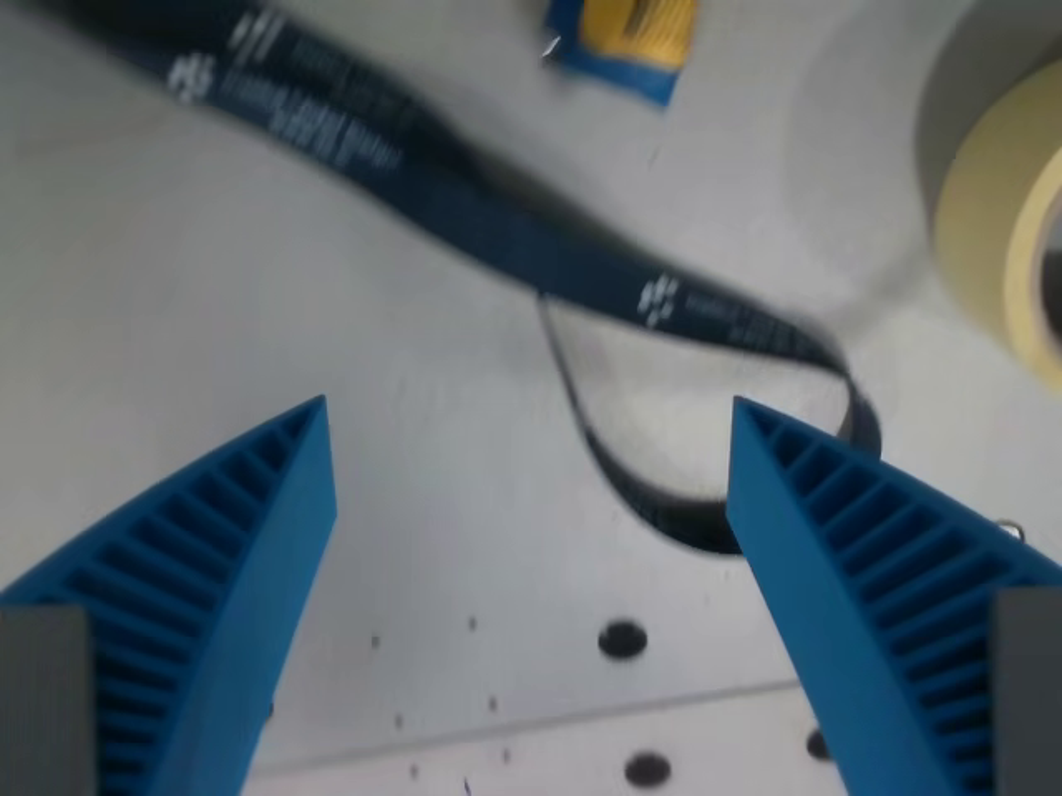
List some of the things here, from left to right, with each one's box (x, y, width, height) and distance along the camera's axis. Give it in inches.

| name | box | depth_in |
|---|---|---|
| black lanyard | [78, 0, 803, 554] | 11.0 |
| blue and yellow packet | [546, 0, 151, 106] | 10.2 |
| beige masking tape roll | [936, 63, 126, 325] | 10.6 |

